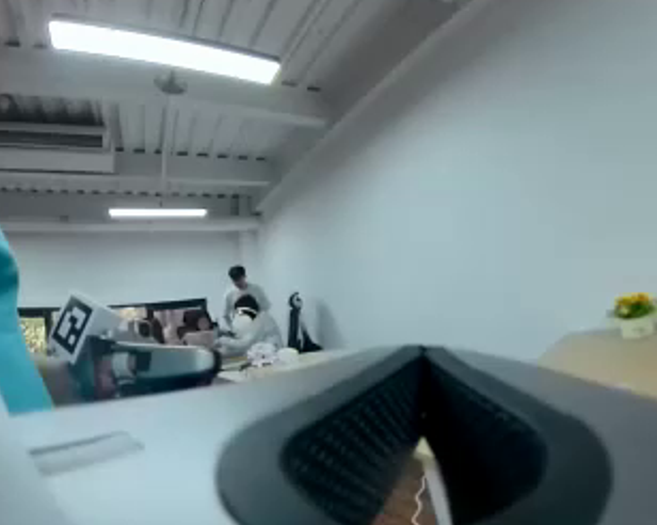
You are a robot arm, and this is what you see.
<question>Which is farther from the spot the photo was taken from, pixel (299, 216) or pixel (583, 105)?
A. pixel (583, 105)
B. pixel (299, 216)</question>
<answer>B.</answer>
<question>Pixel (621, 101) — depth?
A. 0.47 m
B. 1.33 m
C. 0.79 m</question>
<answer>C.</answer>
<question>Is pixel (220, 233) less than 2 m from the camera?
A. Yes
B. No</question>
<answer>B.</answer>
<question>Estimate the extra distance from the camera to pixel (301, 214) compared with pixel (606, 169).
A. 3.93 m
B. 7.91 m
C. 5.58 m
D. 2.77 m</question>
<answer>D.</answer>
